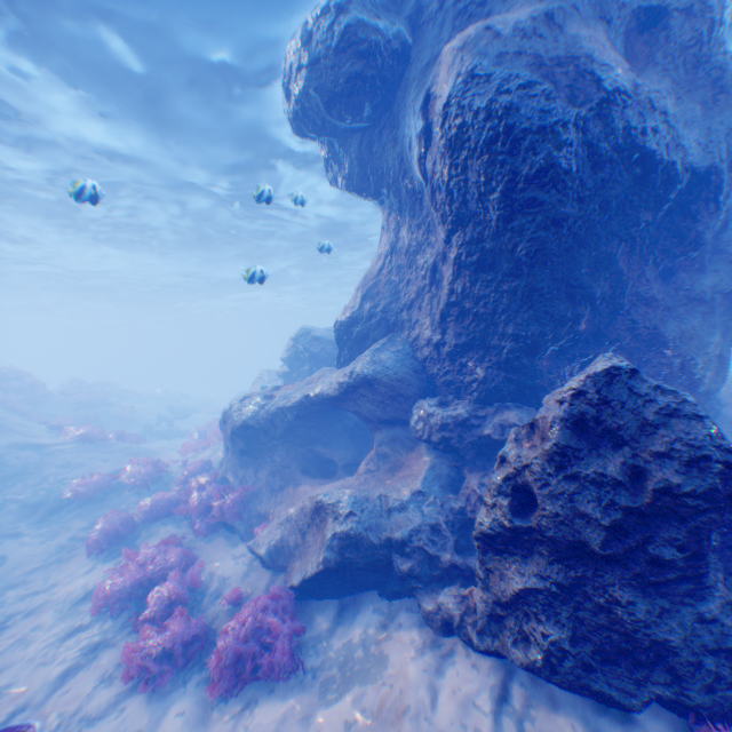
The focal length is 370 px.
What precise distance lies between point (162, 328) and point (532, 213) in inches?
3443

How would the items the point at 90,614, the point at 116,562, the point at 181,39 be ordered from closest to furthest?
the point at 90,614 → the point at 116,562 → the point at 181,39

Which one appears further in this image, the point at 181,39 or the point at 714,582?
the point at 181,39

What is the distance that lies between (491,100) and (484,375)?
4449mm

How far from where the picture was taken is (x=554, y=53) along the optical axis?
514cm

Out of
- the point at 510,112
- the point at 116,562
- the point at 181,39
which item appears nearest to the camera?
the point at 510,112

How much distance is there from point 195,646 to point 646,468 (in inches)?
296

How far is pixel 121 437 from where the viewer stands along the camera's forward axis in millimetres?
17266

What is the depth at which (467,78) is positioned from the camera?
5.24m

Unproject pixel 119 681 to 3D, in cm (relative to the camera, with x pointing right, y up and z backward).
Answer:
(-418, -534, -621)

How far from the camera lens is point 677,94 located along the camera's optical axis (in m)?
5.75

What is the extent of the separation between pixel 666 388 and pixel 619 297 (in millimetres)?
3124

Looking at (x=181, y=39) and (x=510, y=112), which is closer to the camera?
(x=510, y=112)

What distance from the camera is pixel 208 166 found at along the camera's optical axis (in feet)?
54.0

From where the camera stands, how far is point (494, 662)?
479 cm

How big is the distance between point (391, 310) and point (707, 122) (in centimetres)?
647

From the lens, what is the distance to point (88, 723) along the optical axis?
5562 millimetres

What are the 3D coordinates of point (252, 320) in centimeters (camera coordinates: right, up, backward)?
(-2229, 885, -7169)

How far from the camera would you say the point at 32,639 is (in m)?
7.37

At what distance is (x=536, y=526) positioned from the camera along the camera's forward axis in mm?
4234

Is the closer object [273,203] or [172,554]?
[172,554]

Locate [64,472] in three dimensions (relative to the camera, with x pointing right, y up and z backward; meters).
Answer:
(-10.89, -3.86, -13.23)

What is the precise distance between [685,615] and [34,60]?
18451 millimetres
